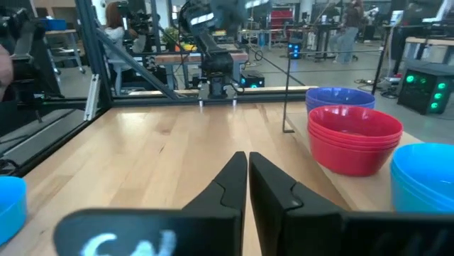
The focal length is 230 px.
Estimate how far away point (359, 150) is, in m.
0.307
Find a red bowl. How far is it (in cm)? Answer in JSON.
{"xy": [357, 124], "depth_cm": 39.7}
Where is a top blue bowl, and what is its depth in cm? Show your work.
Position in the image: (352, 97)
Opposite edges: (306, 95), (374, 99)
Apparent size = sqrt((374 - 306)**2 + (99 - 95)**2) = 68 px
True size ~ 13.0 cm
Distance from the camera = focal length * true size / apparent size = 230 * 13.0 / 68 = 44.0 cm
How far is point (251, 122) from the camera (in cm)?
67.1
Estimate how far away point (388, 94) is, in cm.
344.2
